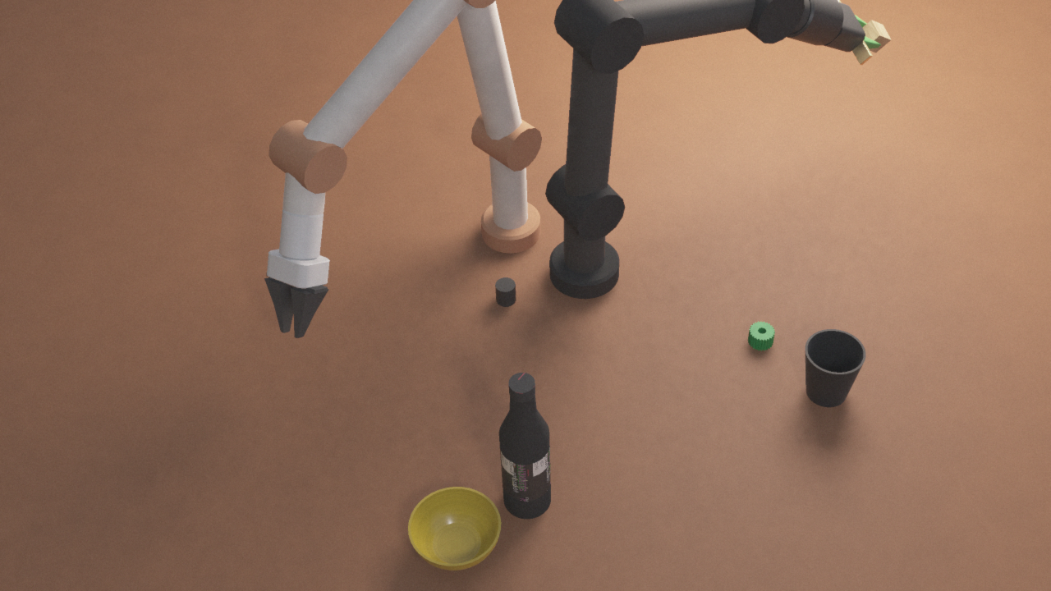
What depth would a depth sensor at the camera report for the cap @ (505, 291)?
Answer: 1.82 metres
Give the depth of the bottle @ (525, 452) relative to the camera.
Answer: 1.50 metres
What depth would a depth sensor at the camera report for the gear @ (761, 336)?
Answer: 1.76 metres
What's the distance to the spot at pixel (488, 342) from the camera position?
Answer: 1.80 metres
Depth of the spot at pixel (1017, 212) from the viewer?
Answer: 1.95 metres
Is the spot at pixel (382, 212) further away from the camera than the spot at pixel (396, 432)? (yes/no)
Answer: Yes
